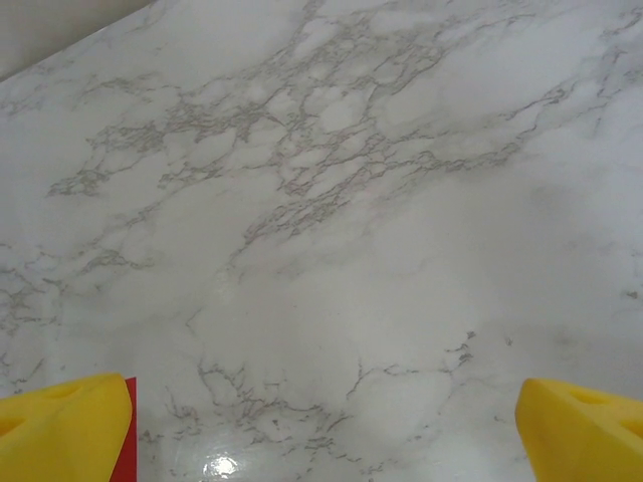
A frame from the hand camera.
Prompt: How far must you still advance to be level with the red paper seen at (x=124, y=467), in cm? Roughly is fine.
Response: Approx. 7 cm.

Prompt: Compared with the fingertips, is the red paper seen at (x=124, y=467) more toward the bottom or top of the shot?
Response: Bottom.

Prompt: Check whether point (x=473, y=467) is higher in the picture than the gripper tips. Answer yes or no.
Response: No.

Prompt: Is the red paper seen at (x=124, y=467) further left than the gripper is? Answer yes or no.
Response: Yes.

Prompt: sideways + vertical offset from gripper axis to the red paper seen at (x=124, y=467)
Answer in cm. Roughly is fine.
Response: Left by 11 cm; down by 13 cm.

